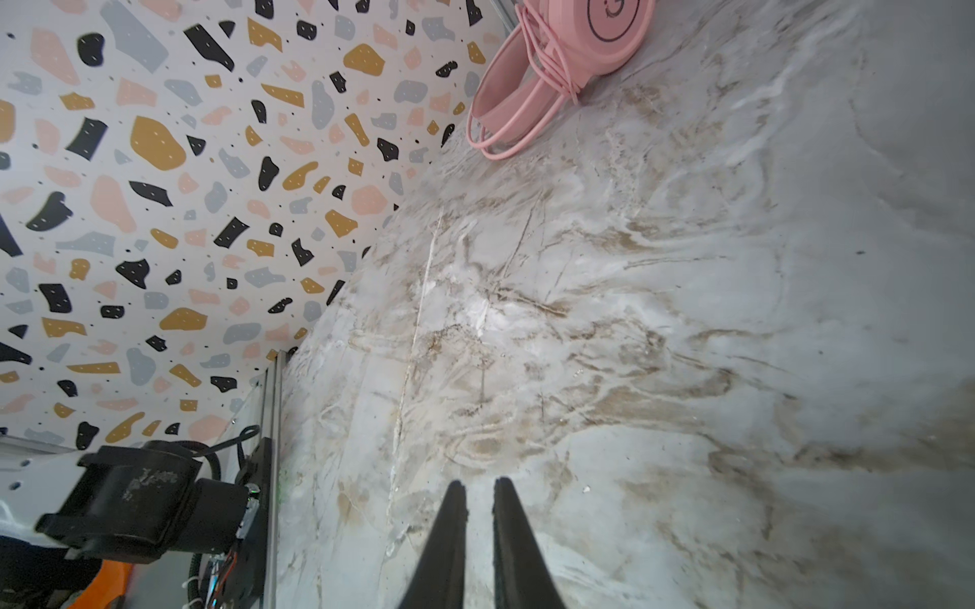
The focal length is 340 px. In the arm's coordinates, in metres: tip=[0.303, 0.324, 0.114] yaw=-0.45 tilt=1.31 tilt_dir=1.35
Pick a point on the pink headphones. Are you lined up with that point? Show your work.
Pink headphones: at (549, 69)
Spot straight below the gripper: (618, 551)
Error right in the picture ~ 0.060 m (measured parallel to the ground, though from here the point appears left of the landing spot)
Error up in the picture ~ 0.329 m
Picture right, in the arm's axes = (cos(yaw), sin(yaw)) = (cos(-0.45), sin(-0.45)) = (0.900, -0.435)
Picture up, in the arm's axes = (-sin(yaw), cos(yaw)) = (0.435, 0.900)
Move = error right * picture right + error up * picture up = 0.060 * (0.900, -0.435) + 0.329 * (0.435, 0.900) = (0.197, 0.270) m
New position = tip + move = (0.303, 0.324) + (0.197, 0.270) = (0.500, 0.594) m
Distance to move = sqrt(0.197**2 + 0.270**2) = 0.334 m
Lined up (within 0.02 m)? 0.334 >= 0.02, so no
